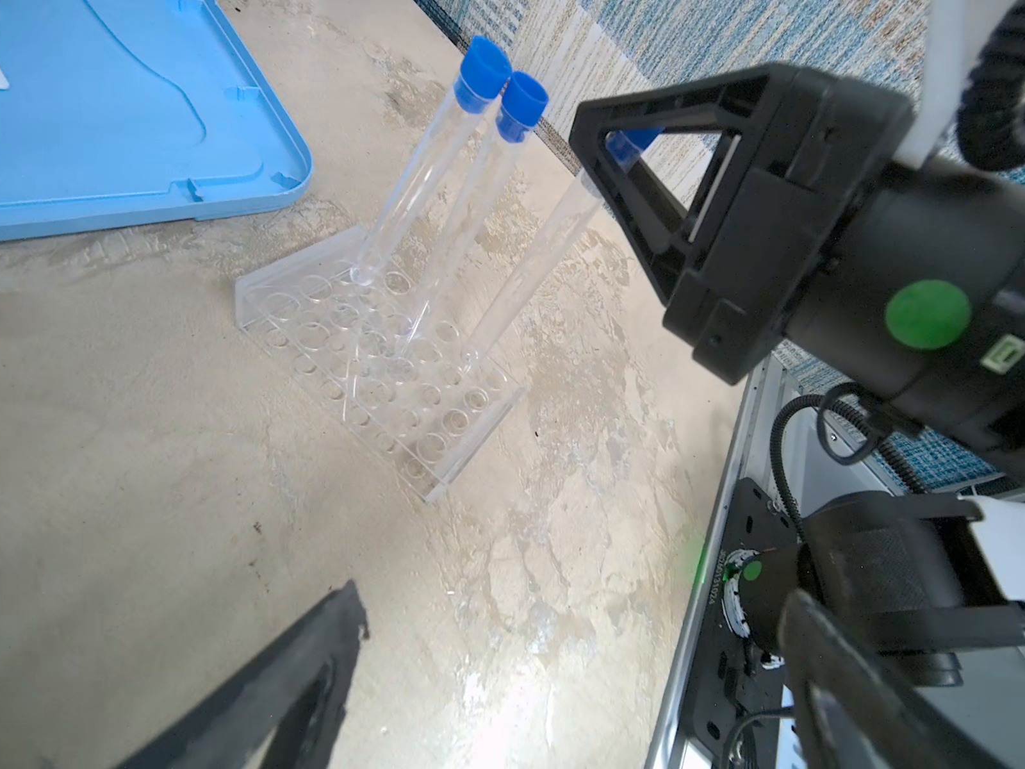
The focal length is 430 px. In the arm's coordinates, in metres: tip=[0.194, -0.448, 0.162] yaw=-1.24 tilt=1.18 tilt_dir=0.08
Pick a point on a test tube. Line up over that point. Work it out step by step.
Test tube: pixel (482, 78)
Where the gripper would land: (399, 673)
Error right in the picture ~ -0.047 m (measured in the arm's xy plane; from this camera angle, the point appears right of the landing spot)
Error up in the picture ~ 0.155 m
Picture right, in the arm's axes = (cos(yaw), sin(yaw)) = (cos(-1.24), sin(-1.24)) = (0.325, -0.946)
Picture up, in the arm's axes = (-sin(yaw), cos(yaw)) = (0.946, 0.325)
Move = error right * picture right + error up * picture up = -0.047 * (0.325, -0.946) + 0.155 * (0.946, 0.325) = (0.131, 0.095) m
Target = tip + move = (0.194, -0.448) + (0.131, 0.095) = (0.325, -0.353) m
Distance to move = sqrt(0.131**2 + 0.095**2) = 0.162 m
Already lined up (within 0.02 m)? 0.162 >= 0.02, so no
